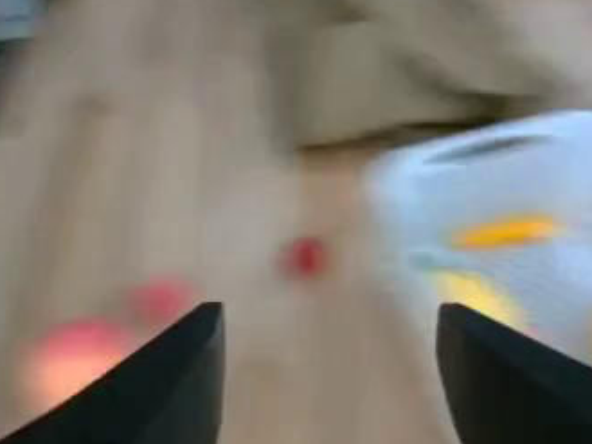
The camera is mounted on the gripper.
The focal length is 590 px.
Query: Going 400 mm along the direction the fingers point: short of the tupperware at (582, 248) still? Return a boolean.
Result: False
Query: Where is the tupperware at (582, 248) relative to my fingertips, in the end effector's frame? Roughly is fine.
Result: Right: 167 mm; down: 81 mm; forward: 233 mm
